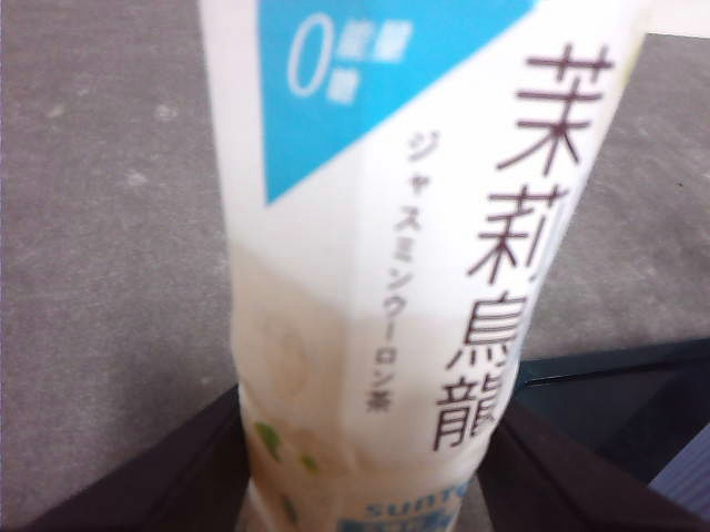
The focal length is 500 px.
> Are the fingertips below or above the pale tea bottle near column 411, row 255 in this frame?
Below.
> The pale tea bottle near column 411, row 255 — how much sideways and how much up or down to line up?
0.5 centimetres right, then 4.9 centimetres up.
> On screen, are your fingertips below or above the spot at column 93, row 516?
Above.
